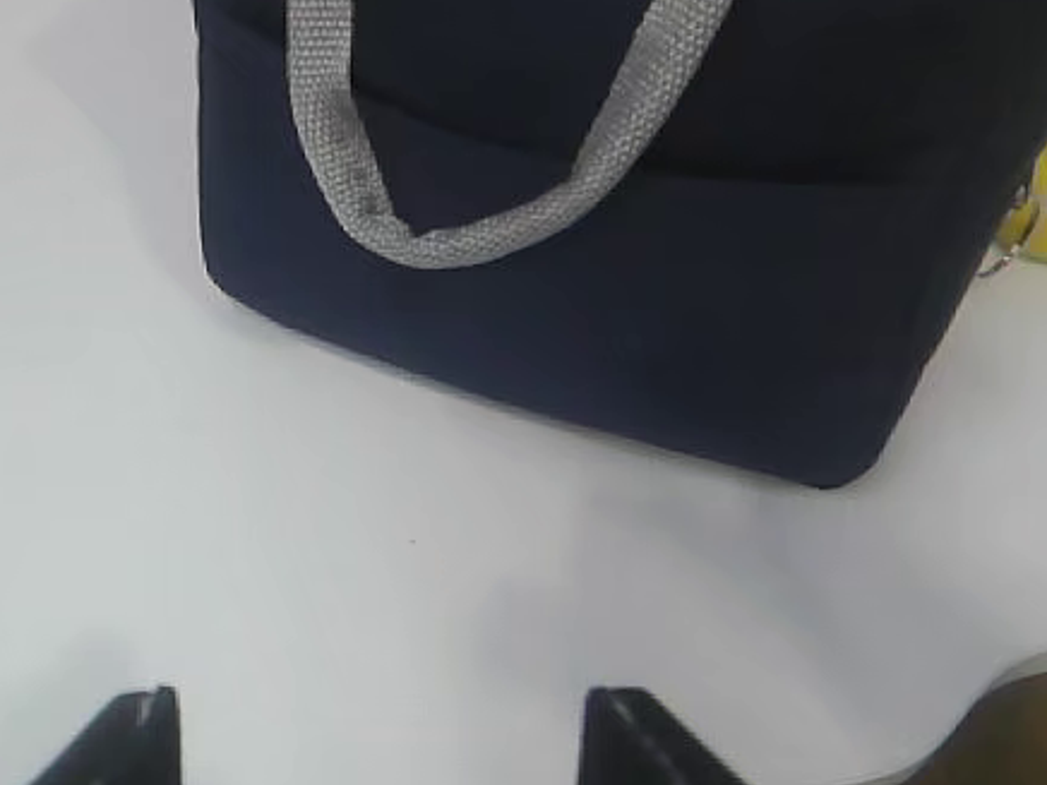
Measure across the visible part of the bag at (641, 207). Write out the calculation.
True span ~ 21.3 cm
Opposite edges: (200, 207), (1009, 207)
Apparent span = 1009 - 200 = 809 px
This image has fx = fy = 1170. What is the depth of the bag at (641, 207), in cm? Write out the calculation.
Distance = focal length * true span / apparent span = 1170 * 21.3 / 809 = 30.8 cm
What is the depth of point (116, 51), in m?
0.48
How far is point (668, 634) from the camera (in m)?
0.32
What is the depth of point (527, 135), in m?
0.27
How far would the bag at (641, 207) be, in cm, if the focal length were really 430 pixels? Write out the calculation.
Distance = focal length * true span / apparent span = 430 * 21.3 / 809 = 11.3 cm
